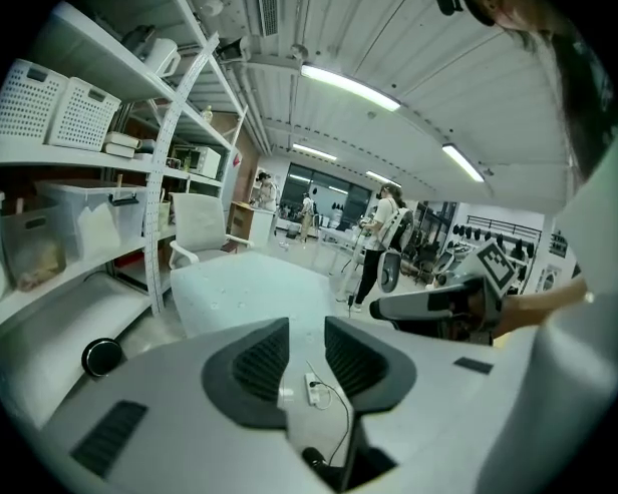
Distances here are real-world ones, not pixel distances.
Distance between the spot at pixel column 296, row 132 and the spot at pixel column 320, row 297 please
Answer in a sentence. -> In the real scene, the spot at pixel column 296, row 132 and the spot at pixel column 320, row 297 are separated by 3.9 metres, point to point.
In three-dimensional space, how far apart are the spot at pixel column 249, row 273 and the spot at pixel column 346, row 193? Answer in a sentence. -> The real-world distance between the spot at pixel column 249, row 273 and the spot at pixel column 346, row 193 is approximately 4.7 metres.
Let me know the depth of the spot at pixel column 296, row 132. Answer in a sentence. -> The camera is separated from the spot at pixel column 296, row 132 by 3.1 metres.
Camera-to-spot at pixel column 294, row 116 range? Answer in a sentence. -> The spot at pixel column 294, row 116 is at a depth of 2.6 metres.
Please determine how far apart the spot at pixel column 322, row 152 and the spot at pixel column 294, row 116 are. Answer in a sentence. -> Between the spot at pixel column 322, row 152 and the spot at pixel column 294, row 116, the distance is 1.2 metres.
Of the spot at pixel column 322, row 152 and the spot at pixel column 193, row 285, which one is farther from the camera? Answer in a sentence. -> For the spot at pixel column 193, row 285 versus the spot at pixel column 322, row 152, the deeper object is the spot at pixel column 322, row 152.
